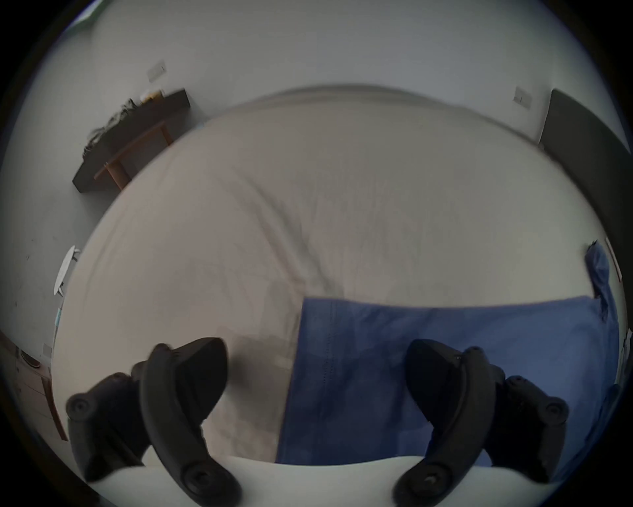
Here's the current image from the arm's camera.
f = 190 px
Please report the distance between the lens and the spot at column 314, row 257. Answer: 13 centimeters.
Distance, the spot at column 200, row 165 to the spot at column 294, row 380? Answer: 35 centimeters.
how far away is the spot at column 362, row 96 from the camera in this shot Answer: 49 centimeters.
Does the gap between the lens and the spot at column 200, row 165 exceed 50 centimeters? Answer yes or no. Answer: No.
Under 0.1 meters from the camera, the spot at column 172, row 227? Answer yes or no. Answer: No.
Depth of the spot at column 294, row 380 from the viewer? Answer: 9 centimeters.
